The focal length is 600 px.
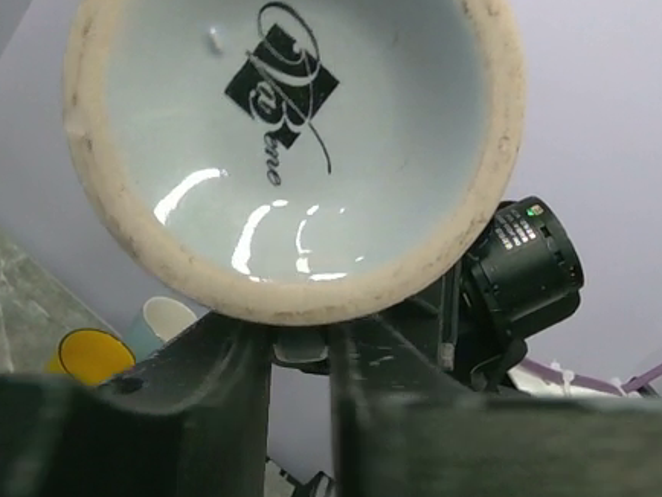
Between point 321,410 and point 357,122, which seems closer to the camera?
point 357,122

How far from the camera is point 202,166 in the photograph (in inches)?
4.01

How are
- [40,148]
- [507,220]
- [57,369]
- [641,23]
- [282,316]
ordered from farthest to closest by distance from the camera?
[40,148]
[641,23]
[57,369]
[507,220]
[282,316]

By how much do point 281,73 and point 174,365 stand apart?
51 millimetres

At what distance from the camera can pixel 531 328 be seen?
33.0cm

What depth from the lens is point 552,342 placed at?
786 mm

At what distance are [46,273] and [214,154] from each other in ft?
2.64

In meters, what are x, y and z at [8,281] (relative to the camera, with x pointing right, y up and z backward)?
(-0.412, -0.042, -0.761)

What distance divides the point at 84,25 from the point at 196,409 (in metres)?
0.06

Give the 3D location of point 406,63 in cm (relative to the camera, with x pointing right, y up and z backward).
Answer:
(1.3, 3.1, -9.8)

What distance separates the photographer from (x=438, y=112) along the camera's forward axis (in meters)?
0.10

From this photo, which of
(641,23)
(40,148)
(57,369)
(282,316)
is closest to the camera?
(282,316)

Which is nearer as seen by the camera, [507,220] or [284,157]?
[284,157]

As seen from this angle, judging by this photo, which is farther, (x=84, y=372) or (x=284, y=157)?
(x=84, y=372)

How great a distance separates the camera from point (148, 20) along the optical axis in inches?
3.61

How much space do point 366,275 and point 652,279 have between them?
0.75m

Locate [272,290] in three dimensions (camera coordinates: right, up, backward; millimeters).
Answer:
(-9, -7, -97)

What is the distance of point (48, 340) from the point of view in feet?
2.40

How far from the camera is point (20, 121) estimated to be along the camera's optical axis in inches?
32.23

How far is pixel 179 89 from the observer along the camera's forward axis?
3.87 inches

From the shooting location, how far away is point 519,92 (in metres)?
0.09

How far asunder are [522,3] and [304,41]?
0.66m

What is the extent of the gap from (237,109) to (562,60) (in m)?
0.68
